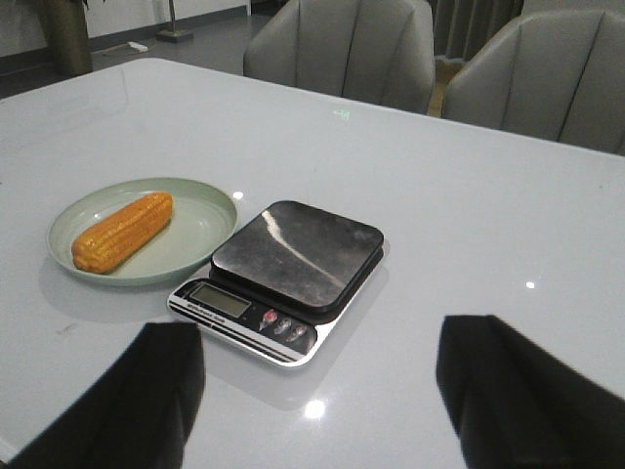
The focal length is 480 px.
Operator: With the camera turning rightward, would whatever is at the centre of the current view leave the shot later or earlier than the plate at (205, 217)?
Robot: later
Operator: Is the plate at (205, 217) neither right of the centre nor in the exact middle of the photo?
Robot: yes
